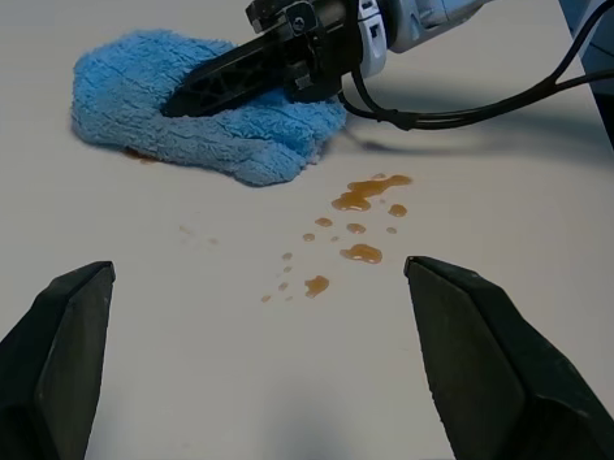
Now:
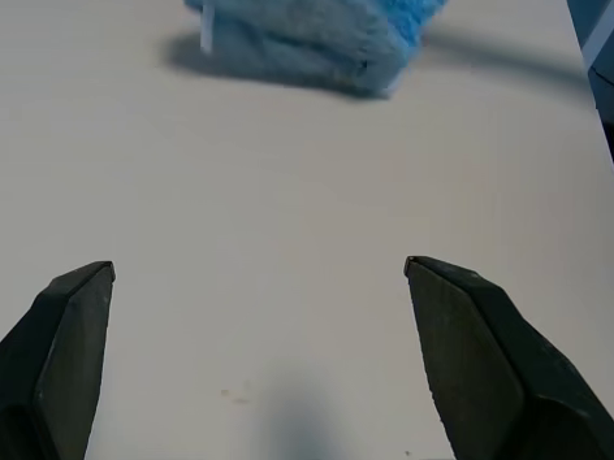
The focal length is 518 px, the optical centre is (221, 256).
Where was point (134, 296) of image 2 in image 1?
[130, 373]
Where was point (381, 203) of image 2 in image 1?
[378, 238]
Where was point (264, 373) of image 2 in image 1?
[268, 446]
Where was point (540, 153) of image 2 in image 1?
[540, 162]
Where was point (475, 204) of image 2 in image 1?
[476, 227]
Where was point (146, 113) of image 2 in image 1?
[132, 167]
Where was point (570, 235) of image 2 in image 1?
[579, 251]
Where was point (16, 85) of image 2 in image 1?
[1, 151]
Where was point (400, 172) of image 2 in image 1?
[395, 200]
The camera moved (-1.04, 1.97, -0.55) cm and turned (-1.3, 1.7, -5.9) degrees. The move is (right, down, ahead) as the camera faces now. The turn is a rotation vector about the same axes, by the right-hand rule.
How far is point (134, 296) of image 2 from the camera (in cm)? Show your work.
Match in image 1: (130, 373)
Lens distortion: small
With the camera's turn undone = (130, 373) rotated by (1.3, -1.7, 5.9) degrees = (104, 351)
Parallax in y = 351 − 296 = 55 px
Pixels from centre = 351 − 256 = 95 px
Depth = (focal length × move down − pixels from centre × move ahead) / parallax = (518 × 1.97 − 95 × (-0.55)) / 55 = (1020.46 − (-52.25)) / 55 = 1072.71 / 55 = 19.5 cm
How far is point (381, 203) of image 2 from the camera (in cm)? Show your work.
Match in image 1: (378, 238)
Lens distortion: small
With the camera's turn undone = (378, 238) rotated by (1.3, -1.7, 5.9) degrees = (363, 242)
Parallax in y = 242 − 203 = 39 px
Pixels from centre = 242 − 256 = -14 px
Depth = (focal length × move down − pixels from centre × move ahead) / parallax = (518 × 1.97 − (-14) × (-0.55)) / 39 = (1020.46 − 7.7) / 39 = 1012.76 / 39 = 26.0 cm
